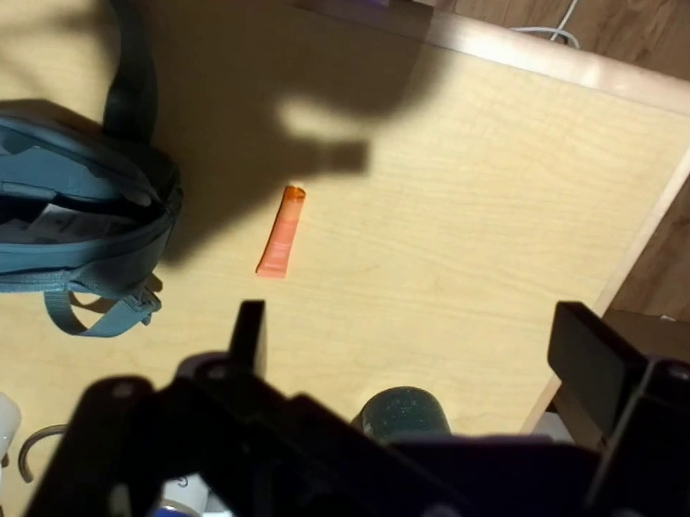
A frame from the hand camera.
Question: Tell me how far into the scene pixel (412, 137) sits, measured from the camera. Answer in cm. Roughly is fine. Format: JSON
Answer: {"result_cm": 46}

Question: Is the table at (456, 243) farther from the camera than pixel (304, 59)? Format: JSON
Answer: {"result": true}

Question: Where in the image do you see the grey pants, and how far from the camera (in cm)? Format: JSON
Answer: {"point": null, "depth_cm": null}

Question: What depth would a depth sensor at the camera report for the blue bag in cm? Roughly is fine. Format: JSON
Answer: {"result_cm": 33}

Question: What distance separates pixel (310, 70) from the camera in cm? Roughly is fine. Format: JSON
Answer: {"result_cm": 43}

